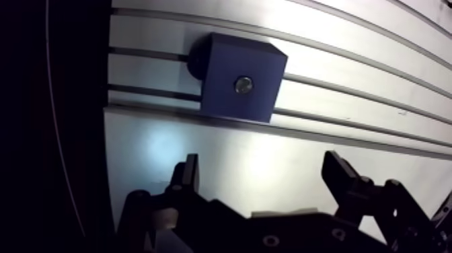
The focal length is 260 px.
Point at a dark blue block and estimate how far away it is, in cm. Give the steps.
Pixel: (241, 57)
Edge pixels: (204, 72), (278, 86)
Size in the image = √((278 - 204)² + (86 - 72)²) = 75 px
True size ≈ 7.5 cm
Distance from the camera = focal length × true size / size in the image = 260 × 7.5 / 75 = 26.0 cm
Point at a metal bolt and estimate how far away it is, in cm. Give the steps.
Pixel: (243, 83)
Edge pixels: (235, 85), (253, 85)
Size in the image = 253 - 235 = 18 px
True size ≈ 1.8 cm
Distance from the camera = focal length × true size / size in the image = 260 × 1.8 / 18 = 26.0 cm
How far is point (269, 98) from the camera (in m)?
0.26
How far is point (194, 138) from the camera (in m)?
0.35
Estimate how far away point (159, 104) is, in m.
0.33
